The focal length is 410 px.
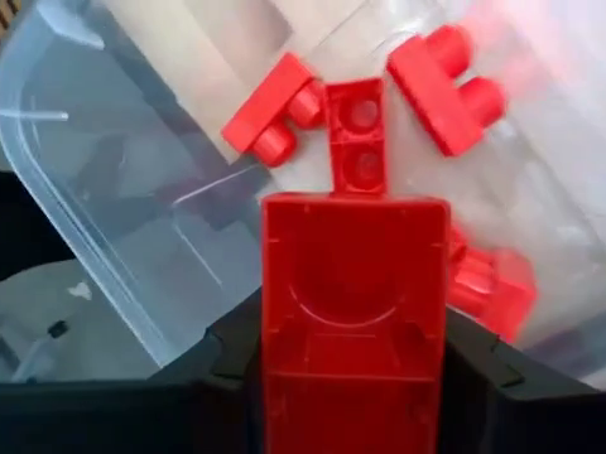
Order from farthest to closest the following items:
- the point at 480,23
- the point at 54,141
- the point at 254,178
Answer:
the point at 254,178 → the point at 480,23 → the point at 54,141

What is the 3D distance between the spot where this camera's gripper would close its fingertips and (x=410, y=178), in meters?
0.165

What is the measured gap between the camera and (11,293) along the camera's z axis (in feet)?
4.770

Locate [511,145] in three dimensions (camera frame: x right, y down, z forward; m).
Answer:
(0.121, -0.047, 0.236)

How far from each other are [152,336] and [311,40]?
0.195 metres

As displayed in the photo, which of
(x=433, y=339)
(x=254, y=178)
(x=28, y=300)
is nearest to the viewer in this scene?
(x=433, y=339)

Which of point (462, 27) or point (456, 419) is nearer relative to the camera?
point (456, 419)

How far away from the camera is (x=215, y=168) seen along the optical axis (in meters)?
0.293

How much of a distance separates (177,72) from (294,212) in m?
0.252

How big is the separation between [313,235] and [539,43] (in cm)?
21.8

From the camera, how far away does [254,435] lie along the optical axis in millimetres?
65

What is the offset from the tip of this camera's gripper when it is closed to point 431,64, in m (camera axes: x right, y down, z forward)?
(0.053, -0.102, 0.099)

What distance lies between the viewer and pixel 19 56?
13.9 cm

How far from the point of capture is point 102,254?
153 millimetres

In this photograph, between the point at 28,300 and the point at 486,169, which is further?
the point at 28,300

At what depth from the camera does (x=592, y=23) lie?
21.1 cm

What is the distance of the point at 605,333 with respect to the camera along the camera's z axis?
241 millimetres

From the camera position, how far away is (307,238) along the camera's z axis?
7.3 centimetres

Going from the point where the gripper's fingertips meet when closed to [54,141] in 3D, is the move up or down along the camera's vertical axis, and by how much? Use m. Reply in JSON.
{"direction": "up", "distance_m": 0.051}

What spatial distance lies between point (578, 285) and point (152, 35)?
320mm

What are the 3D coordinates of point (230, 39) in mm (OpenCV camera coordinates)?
(-47, -122, 268)

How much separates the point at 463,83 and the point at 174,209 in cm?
21.3

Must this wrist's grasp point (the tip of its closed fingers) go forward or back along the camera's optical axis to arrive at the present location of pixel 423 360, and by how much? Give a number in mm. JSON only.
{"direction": "back", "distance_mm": 38}

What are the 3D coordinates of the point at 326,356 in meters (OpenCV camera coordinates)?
(0.004, 0.023, 0.073)

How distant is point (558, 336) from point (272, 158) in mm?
209

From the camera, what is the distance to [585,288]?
0.795 ft

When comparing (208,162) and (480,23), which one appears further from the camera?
(208,162)
